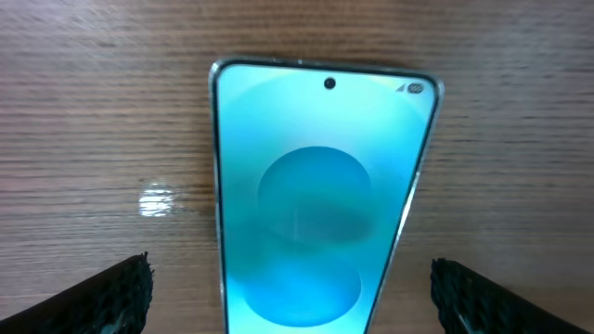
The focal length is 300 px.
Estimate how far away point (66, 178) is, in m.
0.105
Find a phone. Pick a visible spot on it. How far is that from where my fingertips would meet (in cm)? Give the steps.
Where the fingertips would meet: at (294, 274), depth ≈ 9.5 cm
Phone: at (322, 124), depth ≈ 9.5 cm
Ahead = object depth − fingertip depth = 9.5 − 9.5 = 0.0 cm
Right of the fingertips ≈ 0.9 cm
Down from the fingertips ≈ -4.7 cm
Straight-line distance = √(ahead² + right² + down²) = √(0.0² + 0.9² + (-4.7)²) = 4.8 cm
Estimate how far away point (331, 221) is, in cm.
11.2
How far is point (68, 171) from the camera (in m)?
0.104
